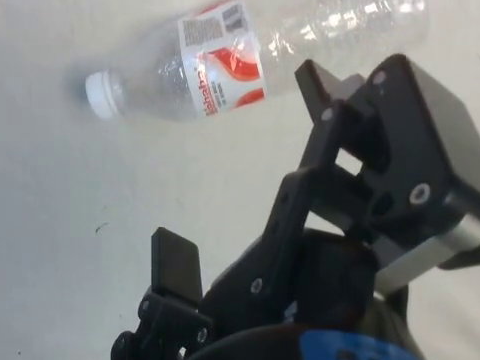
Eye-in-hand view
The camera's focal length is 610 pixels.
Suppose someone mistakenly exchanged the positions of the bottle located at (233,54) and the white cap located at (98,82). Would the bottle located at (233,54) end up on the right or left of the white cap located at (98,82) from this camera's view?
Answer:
Left
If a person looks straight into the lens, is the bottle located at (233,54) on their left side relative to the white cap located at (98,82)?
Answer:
Yes
